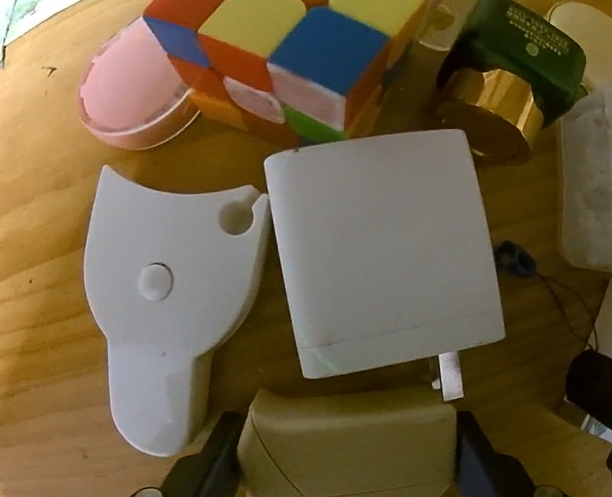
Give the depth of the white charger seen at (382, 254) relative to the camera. 8.5 cm
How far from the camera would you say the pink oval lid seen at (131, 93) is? 11.2 cm
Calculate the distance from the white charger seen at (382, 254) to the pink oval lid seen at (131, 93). 9.4 cm
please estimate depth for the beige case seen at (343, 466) 9.3 cm
